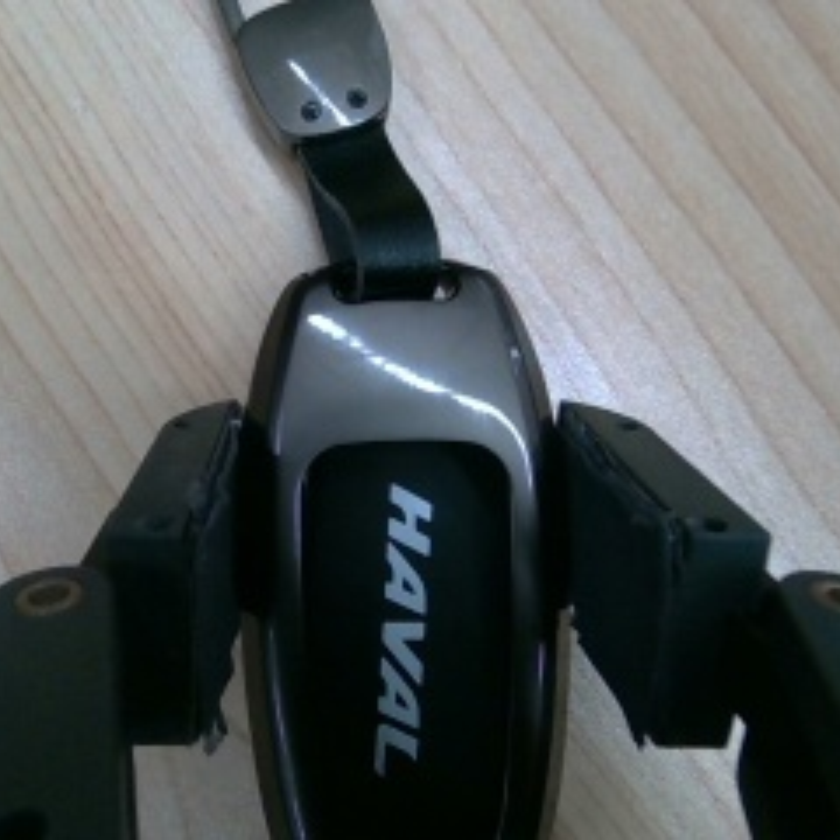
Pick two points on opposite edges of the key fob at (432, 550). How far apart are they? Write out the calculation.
True size ~ 3.2 cm
Endpoints: (248, 556), (542, 548)
Apparent size = sqrt((542 - 248)**2 + (556 - 548)**2) = 294 px
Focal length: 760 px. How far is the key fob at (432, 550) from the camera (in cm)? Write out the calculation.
Depth = focal length * true size / apparent size = 760 * 3.2 / 294 = 8.3 cm
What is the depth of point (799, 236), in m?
0.113
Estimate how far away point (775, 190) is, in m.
0.113
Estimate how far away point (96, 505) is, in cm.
11.1
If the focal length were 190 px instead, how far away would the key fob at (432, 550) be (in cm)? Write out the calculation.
Depth = focal length * true size / apparent size = 190 * 3.2 / 294 = 2.1 cm
